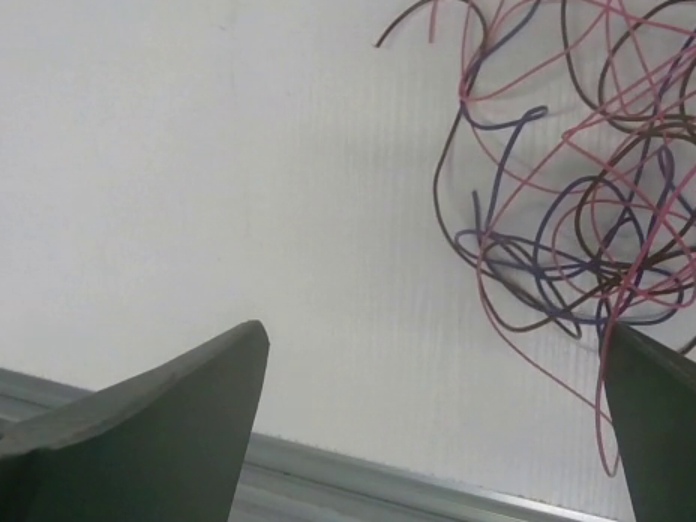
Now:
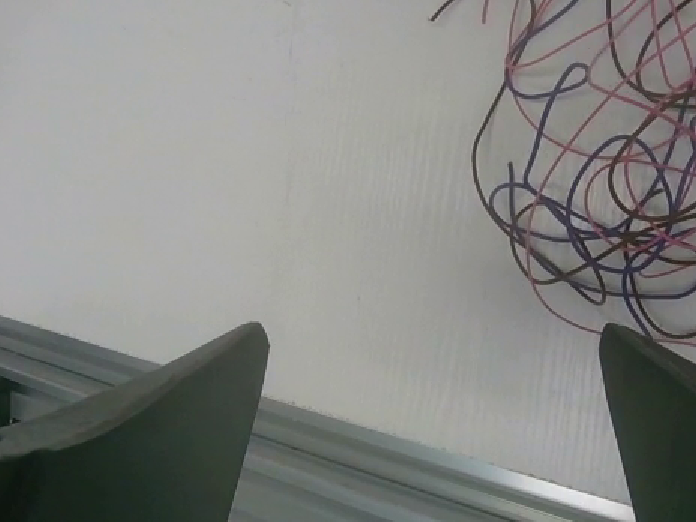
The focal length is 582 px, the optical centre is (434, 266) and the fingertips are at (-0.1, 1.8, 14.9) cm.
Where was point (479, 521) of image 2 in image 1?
out of view
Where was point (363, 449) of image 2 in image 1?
[352, 474]
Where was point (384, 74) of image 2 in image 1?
[333, 102]
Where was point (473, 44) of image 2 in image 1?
[423, 65]
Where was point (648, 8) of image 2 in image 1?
[605, 28]
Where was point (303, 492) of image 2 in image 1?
[298, 517]
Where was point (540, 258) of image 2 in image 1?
[513, 288]
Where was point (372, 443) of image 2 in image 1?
[361, 468]
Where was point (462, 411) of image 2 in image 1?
[448, 438]
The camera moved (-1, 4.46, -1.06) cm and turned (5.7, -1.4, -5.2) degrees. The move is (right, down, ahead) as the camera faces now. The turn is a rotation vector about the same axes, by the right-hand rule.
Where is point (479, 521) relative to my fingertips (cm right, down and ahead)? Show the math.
Match in image 1: out of view, so can't triangulate
Estimated depth ≈ 30.5 cm
Right of the camera = (x - centre x) × depth / focal length = (479 - 434) × 30.5 / 582 = 2.4 cm
Down from the camera = (y - centre y) × depth / focal length = (521 - 266) × 30.5 / 582 = 13.4 cm
From the fingertips = (right, down, depth) - fingertips = (2.4, 13.4, 30.5) - (-0.1, 1.8, 14.9) = (2.5, 11.6, 15.6) cm
Is that point where the fingertips would close? no
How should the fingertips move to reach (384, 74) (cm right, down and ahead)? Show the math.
Match in image 1: (333, 102)
Lens distortion: small
With the camera's turn undone = (333, 102) rotated by (-5.7, 1.4, 5.2) degrees = (362, 156)
Disparity in y = 156 - 74 = 82 px
Pixels from centre = 156 - 266 = -110 px
Depth = (focal length × move down - pixels from centre × move ahead) / disparity = (582 × 4.46 - (-110) × (-1.06)) / 82 = (2595.72 - 116.6) / 82 = 2479.12 / 82 = 30.2 cm
Right of the camera = (x - centre x) × depth / focal length = (384 - 434) × 30.2 / 582 = -2.6 cm
Down from the camera = (y - centre y) × depth / focal length = (74 - 266) × 30.2 / 582 = -10.0 cm
From the fingertips = (right, down, depth) - fingertips = (-2.6, -10.0, 30.2) - (-0.1, 1.8, 14.9) = (-2.5, -11.8, 15.3) cm
Is that point where the fingertips would close? no
